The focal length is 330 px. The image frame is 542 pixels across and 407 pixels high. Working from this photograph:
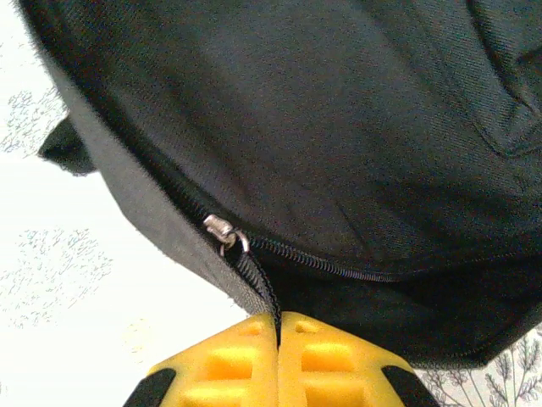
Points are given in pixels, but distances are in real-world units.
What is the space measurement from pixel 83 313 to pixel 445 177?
0.215 m

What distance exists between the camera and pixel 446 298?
0.168 meters

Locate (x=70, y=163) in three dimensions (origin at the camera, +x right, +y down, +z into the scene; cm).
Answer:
(-12.6, -2.5, 20.3)

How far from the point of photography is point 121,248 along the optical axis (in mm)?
193

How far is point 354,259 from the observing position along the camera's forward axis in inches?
6.75

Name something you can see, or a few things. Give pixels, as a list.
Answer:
- metal zipper slider [222, 231]

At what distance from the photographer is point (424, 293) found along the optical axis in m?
0.170

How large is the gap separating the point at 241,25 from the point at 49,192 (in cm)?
14.9

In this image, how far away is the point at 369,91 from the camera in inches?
7.29

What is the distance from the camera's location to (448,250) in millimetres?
178

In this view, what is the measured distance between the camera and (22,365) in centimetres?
17.0

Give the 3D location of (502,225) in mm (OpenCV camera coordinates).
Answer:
(128, 12, 182)

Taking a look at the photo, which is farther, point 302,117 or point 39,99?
point 39,99

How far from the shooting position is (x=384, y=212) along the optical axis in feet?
0.599

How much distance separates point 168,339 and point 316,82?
0.537ft

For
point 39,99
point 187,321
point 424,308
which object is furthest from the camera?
point 39,99

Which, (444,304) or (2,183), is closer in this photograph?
(444,304)

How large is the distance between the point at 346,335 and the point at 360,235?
0.106 meters
